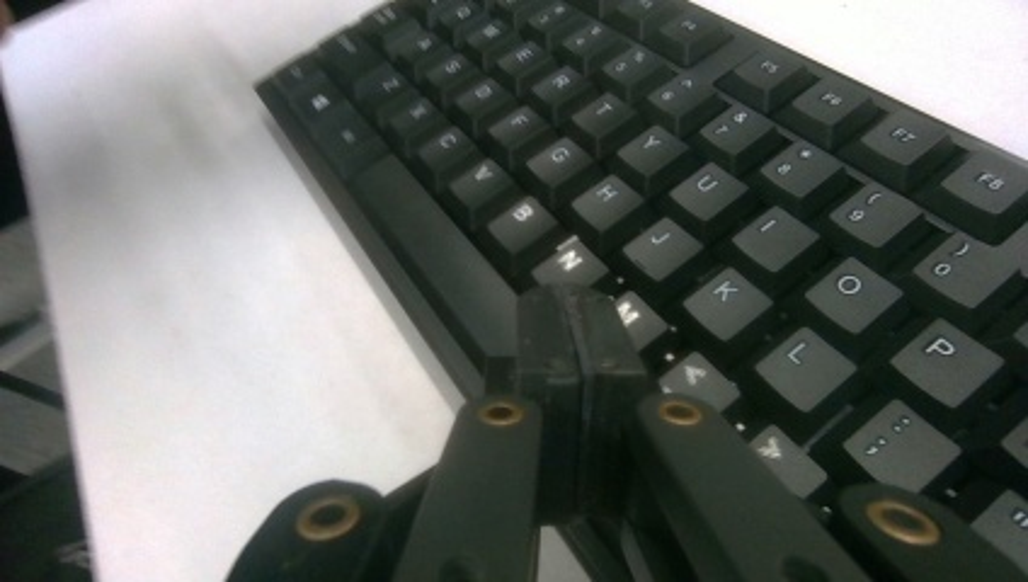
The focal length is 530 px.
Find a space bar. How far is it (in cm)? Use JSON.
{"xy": [473, 299], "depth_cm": 12.5}
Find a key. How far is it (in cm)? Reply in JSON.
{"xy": [905, 149], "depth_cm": 11.8}
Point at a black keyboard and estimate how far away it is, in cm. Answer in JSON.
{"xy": [602, 144], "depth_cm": 14.0}
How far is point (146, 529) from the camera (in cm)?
12.9
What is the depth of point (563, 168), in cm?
13.7
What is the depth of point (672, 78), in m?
0.151
